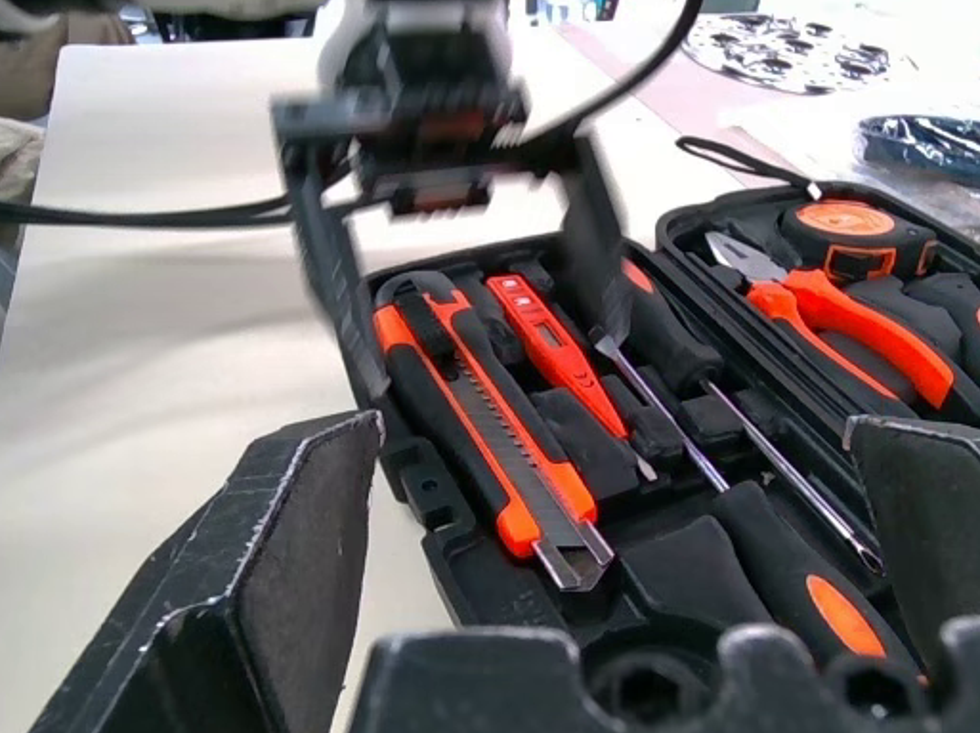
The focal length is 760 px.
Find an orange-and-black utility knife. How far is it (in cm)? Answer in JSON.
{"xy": [801, 298], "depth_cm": 31.3}
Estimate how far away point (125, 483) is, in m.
0.252
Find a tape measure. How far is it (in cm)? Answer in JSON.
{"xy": [852, 241], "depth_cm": 33.4}
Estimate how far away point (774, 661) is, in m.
0.049
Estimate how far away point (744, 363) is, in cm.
28.1
